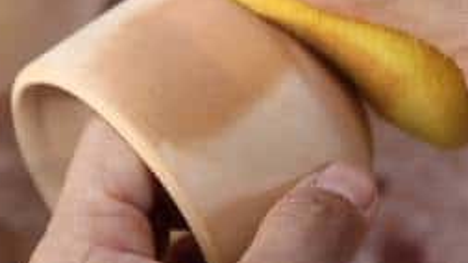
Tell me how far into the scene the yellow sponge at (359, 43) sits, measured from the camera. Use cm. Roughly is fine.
52cm
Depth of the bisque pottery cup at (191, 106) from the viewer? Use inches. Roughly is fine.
20in
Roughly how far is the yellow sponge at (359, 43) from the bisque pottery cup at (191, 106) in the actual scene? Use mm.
46mm
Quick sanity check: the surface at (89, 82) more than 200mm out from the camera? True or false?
True
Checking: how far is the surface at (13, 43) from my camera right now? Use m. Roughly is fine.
0.62m
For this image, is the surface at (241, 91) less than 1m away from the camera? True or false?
True
